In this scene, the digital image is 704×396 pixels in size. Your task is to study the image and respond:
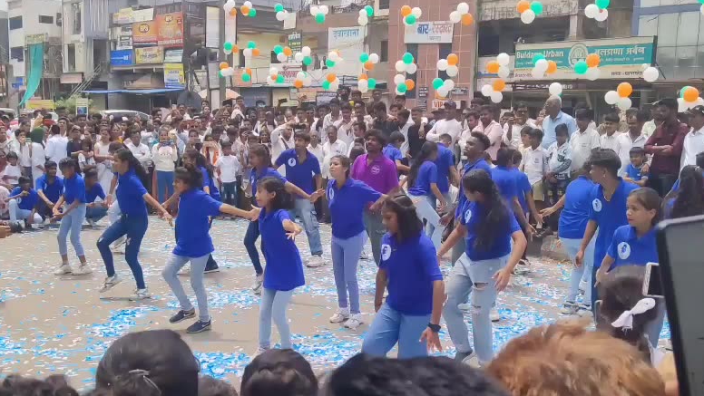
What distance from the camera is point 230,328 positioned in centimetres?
752

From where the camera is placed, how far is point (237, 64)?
41108 mm

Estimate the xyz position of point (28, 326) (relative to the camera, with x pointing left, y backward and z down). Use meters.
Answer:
(3.14, -7.47, 1.25)

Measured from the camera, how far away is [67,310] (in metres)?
8.07

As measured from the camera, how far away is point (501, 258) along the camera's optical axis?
604cm

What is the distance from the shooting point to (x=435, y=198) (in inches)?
370

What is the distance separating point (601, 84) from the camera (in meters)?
22.5

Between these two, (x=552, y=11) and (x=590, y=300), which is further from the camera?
(x=552, y=11)

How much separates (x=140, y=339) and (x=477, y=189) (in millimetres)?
3871

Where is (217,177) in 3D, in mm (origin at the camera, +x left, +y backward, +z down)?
(2522, -14560, -387)

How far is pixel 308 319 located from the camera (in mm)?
7863

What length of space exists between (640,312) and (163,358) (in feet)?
6.50

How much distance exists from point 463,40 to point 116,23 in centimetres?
2579

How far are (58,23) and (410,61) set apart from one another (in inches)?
1644

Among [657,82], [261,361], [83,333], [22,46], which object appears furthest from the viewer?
[22,46]

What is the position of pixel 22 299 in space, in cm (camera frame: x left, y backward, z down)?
(365, -851, 112)

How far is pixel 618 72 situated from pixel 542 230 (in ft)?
41.6

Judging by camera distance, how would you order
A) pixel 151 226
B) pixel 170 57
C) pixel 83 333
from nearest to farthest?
pixel 83 333
pixel 151 226
pixel 170 57

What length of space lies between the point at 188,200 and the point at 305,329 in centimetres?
168

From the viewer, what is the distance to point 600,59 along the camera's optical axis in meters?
22.1

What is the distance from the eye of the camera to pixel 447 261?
10.3m

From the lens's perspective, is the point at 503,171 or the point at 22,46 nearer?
the point at 503,171

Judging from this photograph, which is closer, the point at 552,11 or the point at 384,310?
the point at 384,310
